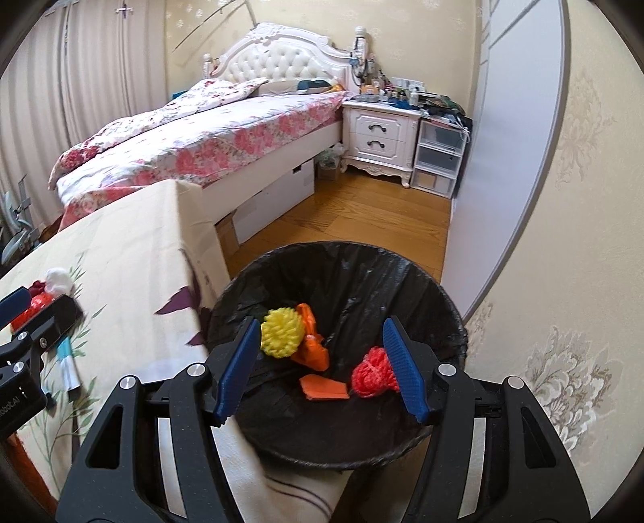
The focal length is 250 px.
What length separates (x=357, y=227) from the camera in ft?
4.283

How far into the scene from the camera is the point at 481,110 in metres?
0.819

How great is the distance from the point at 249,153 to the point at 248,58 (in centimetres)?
176.9

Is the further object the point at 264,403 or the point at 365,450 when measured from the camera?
the point at 264,403

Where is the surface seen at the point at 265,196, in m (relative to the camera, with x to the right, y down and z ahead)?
(-0.285, -0.314, 1.189)

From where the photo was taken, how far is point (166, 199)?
30.3cm

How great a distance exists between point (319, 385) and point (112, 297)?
0.249 m

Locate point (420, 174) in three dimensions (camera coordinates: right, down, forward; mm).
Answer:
(682, -597, 1578)

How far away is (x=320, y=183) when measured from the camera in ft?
5.440

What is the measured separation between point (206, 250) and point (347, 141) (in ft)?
4.810

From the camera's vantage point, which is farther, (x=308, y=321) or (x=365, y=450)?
(x=308, y=321)

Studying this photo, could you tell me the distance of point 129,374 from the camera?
123 mm

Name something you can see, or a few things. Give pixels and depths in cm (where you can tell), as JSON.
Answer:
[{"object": "wall", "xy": [564, 241]}, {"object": "red mesh ball", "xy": [372, 376]}, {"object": "yellow ball", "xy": [281, 331], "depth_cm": 25.0}, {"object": "black-lined bin", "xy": [362, 281], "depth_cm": 32.0}]

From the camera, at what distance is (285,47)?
61.83 inches

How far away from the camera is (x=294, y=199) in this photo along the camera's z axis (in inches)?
55.35

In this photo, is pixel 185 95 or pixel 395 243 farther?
pixel 185 95

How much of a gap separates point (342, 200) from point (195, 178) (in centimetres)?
94.8

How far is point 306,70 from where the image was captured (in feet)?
5.435
